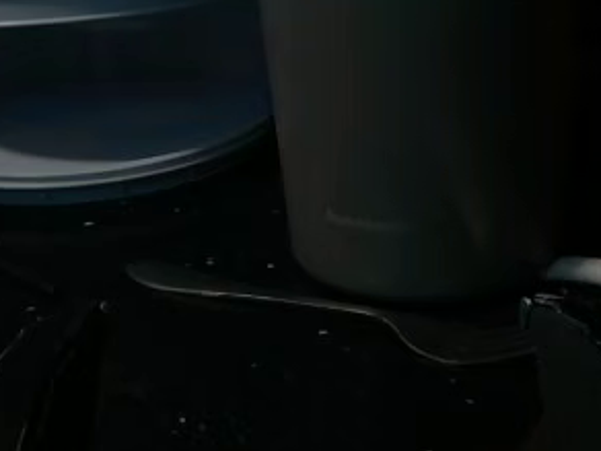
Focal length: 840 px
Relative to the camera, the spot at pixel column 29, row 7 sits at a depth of 36.6 centimetres.
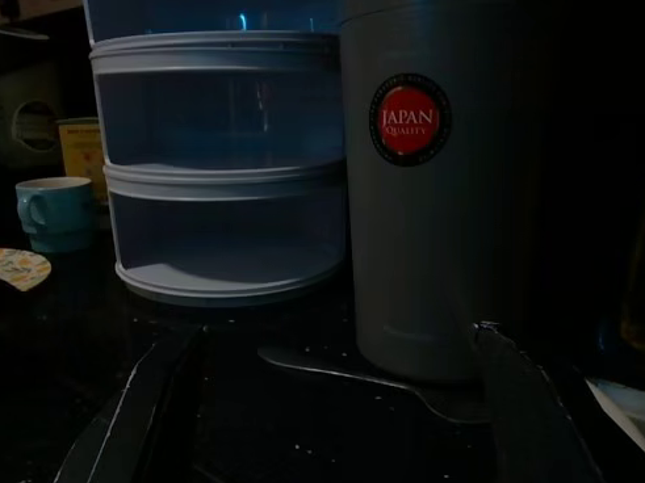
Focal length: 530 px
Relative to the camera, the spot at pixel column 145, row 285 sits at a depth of 45.6 centimetres.
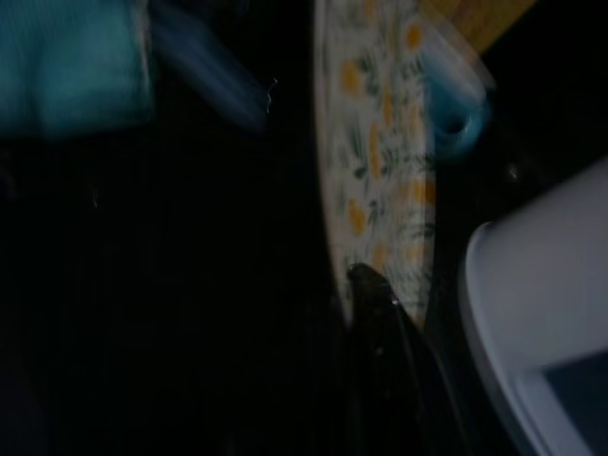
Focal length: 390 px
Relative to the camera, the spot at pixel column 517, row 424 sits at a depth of 20.7 centimetres.
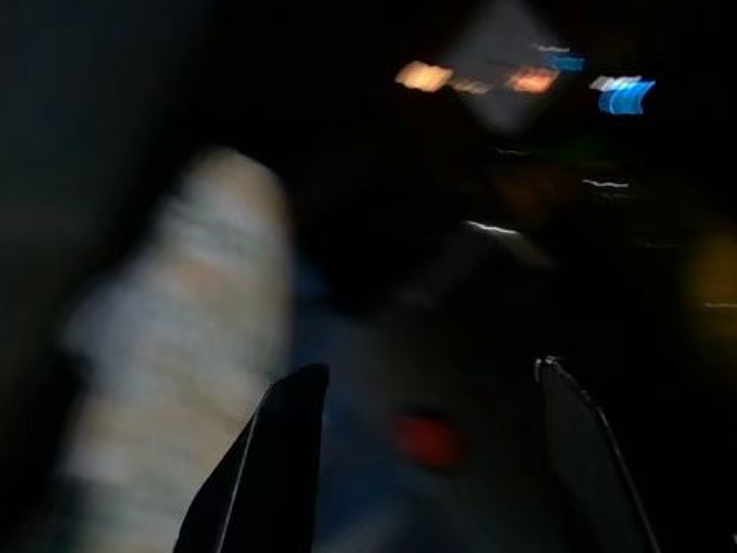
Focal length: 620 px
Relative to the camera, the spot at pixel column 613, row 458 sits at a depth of 7.8 centimetres.
